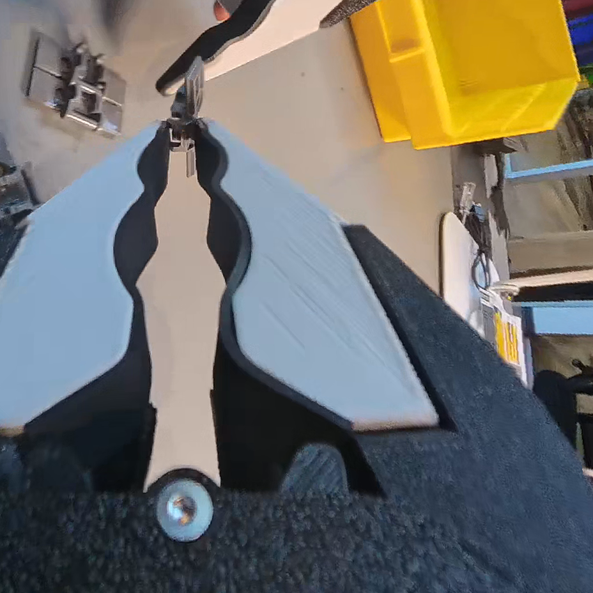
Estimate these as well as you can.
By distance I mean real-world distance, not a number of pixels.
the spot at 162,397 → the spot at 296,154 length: 0.153 m
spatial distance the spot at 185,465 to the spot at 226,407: 0.025 m
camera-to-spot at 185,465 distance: 0.202 m
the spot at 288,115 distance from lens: 0.277 m
